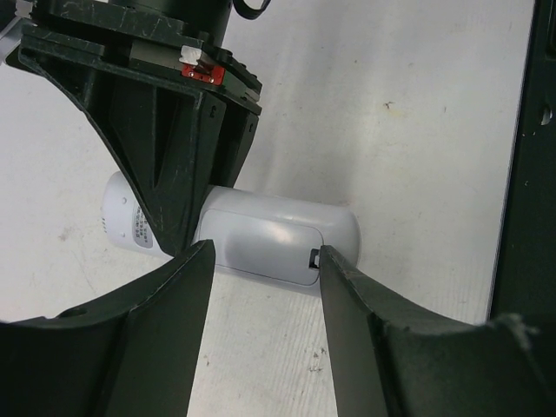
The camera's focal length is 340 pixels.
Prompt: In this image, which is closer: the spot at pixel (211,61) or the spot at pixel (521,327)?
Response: the spot at pixel (521,327)

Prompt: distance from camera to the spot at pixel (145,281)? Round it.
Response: 10 cm

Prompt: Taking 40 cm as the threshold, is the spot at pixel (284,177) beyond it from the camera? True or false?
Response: false

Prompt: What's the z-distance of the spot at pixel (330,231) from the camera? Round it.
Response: 15 cm

